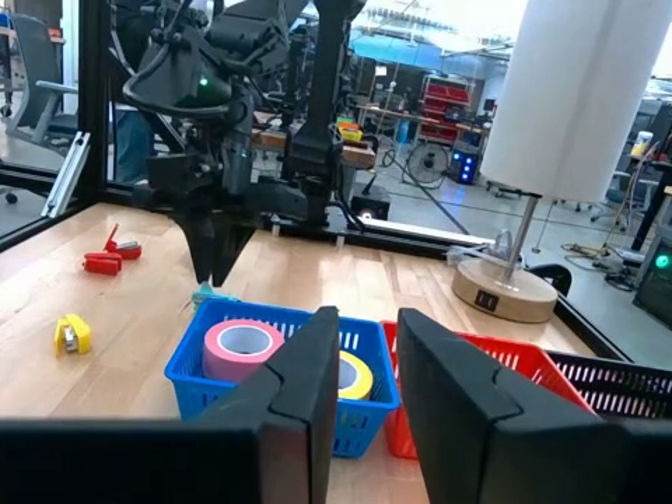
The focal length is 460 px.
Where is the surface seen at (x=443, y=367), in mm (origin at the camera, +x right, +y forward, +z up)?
(18, 76, -19)

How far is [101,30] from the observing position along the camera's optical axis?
64.4 centimetres

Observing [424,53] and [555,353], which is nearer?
[555,353]

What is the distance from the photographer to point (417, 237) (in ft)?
2.70

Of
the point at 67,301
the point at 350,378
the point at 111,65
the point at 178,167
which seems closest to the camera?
the point at 350,378

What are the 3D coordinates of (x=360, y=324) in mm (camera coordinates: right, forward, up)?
(21, 390, -62)

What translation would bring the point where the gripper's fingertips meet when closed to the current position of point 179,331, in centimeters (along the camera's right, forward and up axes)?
(-15.6, 31.9, -5.6)

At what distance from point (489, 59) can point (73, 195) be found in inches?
164.31

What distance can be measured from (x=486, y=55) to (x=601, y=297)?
7.539ft

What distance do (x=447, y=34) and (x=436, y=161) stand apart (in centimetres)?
111.3

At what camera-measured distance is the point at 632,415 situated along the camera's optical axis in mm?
438

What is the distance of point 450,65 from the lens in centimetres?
411.1

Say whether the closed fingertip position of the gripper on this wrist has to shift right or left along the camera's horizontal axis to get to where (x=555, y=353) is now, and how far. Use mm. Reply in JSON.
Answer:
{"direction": "right", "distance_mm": 191}

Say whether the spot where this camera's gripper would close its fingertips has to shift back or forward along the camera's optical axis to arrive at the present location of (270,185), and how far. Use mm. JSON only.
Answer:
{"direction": "forward", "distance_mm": 310}

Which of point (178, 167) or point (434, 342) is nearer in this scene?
point (434, 342)

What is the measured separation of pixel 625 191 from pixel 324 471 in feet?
15.72

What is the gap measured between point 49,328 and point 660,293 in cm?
386.2

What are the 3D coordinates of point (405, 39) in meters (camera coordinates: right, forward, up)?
(0.616, 4.040, 1.885)

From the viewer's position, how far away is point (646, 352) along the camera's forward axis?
102.98 inches

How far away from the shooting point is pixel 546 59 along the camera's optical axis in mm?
517

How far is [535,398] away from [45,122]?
10.155 ft

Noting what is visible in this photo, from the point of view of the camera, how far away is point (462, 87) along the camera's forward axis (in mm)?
4172

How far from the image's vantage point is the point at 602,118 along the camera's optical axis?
1.686ft

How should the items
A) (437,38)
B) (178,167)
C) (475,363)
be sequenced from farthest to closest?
(437,38)
(178,167)
(475,363)

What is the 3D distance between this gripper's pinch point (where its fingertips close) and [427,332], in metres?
0.02

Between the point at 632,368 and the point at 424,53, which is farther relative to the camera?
the point at 424,53

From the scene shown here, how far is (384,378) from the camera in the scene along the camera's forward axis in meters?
0.33
